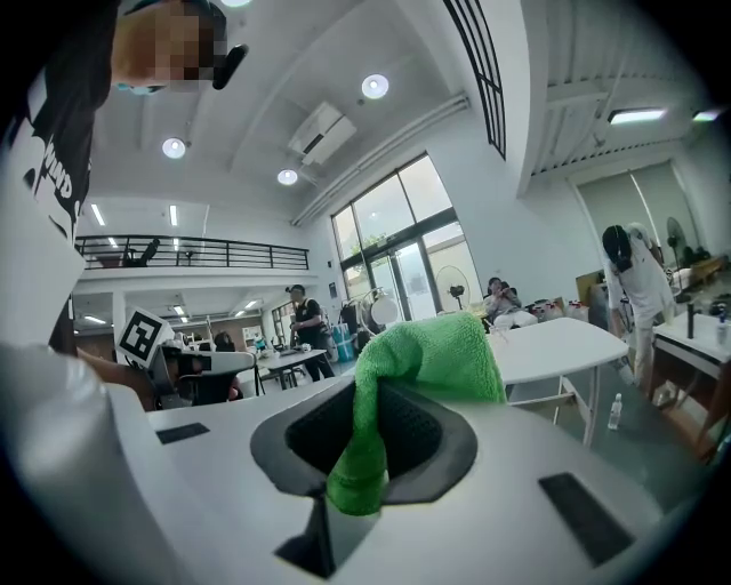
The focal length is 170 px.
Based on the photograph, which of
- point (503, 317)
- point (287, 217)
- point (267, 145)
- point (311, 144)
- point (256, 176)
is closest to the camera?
point (503, 317)

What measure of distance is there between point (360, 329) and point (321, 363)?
2.392m

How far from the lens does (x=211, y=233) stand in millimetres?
3678

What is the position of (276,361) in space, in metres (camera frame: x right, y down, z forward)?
(-0.973, 0.759, 1.677)

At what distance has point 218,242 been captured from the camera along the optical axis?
12.301 feet

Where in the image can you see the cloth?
(430, 349)

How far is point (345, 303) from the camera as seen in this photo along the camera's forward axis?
497.9 cm

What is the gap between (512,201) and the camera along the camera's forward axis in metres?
2.381

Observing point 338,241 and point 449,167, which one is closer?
point 449,167

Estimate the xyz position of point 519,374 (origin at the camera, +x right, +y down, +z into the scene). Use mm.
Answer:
(470, 254, 398)

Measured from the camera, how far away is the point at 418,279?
12.923 ft

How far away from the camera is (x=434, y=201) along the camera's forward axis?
3561 millimetres

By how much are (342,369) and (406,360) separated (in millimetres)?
3740

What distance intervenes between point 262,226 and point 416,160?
16.033 ft

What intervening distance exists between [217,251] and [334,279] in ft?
11.158

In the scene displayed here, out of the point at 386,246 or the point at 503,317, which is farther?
the point at 386,246

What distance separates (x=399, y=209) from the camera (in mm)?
4141

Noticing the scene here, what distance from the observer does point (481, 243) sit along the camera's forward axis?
9.364ft
